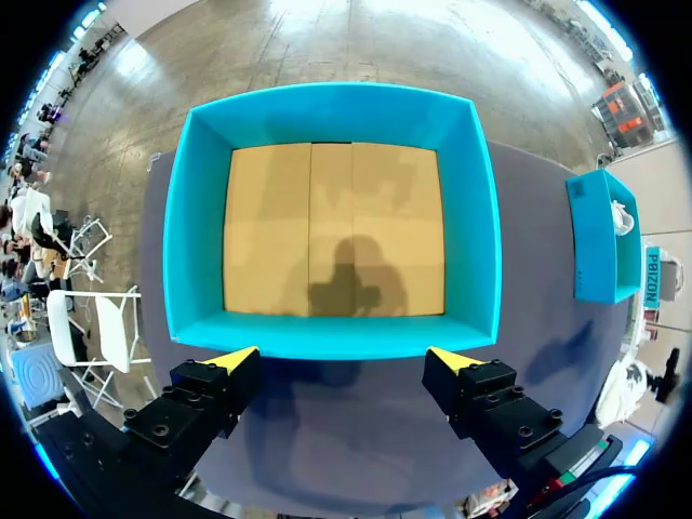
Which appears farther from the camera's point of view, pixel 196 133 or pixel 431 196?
pixel 431 196

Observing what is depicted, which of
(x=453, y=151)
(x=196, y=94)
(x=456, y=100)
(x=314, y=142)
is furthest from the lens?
(x=196, y=94)

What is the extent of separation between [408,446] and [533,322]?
36.3 centimetres

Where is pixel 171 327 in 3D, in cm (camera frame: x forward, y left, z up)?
(20.1, 19.9, -7.2)

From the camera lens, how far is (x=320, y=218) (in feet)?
1.111

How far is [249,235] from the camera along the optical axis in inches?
13.31

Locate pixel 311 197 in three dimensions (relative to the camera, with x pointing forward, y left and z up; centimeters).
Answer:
(33.8, 5.0, 10.4)

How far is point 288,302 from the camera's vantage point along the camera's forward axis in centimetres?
33.8

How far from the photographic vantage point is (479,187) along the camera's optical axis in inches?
8.88

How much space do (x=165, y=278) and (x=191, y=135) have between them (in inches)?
7.37

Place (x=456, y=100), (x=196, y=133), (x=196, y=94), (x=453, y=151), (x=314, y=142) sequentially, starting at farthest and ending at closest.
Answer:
1. (x=196, y=94)
2. (x=314, y=142)
3. (x=453, y=151)
4. (x=196, y=133)
5. (x=456, y=100)

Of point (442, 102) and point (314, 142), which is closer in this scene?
point (442, 102)

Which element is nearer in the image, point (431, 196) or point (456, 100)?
point (456, 100)

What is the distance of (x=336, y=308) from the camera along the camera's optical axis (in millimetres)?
338

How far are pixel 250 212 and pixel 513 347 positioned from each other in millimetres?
549

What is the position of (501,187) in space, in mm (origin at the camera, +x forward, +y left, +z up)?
(345, -301, 148)

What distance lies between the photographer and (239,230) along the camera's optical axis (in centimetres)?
33.8

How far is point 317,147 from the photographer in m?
0.338

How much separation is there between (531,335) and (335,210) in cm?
47.0

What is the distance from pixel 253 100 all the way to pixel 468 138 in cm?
28.1

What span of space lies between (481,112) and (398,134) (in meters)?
1.330

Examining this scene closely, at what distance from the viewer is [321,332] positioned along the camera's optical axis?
0.870 feet

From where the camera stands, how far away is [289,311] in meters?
0.338
